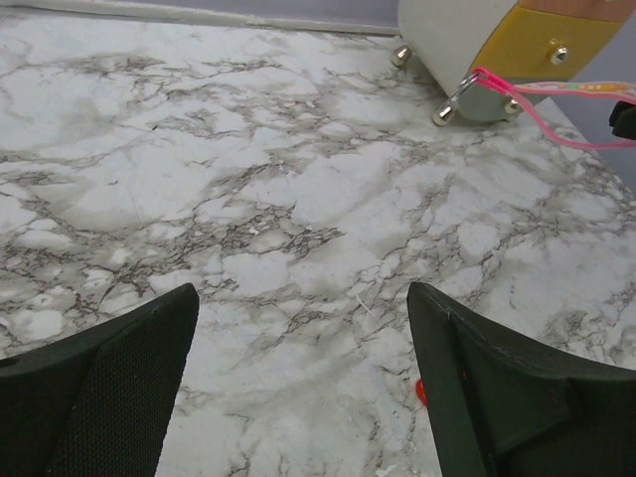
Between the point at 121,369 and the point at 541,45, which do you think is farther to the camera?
the point at 541,45

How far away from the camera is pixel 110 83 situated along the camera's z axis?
390 mm

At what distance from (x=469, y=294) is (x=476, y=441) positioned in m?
0.339

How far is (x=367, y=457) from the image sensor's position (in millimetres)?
290

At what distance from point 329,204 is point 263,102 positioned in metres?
0.151

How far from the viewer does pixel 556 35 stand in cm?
44.2

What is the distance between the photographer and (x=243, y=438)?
26.9cm

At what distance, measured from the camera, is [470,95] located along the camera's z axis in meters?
0.488

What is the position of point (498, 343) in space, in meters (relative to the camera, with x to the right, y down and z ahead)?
(0.039, 0.022, 0.086)

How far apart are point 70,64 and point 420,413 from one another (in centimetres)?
46.8

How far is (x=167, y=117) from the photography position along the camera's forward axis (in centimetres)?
39.2

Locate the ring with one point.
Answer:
[466,88]

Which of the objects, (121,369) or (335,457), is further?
(335,457)

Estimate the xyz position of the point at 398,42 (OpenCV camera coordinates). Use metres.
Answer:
(0.126, -0.329, 0.631)

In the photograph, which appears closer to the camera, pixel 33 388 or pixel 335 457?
pixel 33 388

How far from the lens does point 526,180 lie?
1.805 feet

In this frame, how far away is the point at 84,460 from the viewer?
0.077m

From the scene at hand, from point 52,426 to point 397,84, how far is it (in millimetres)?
584
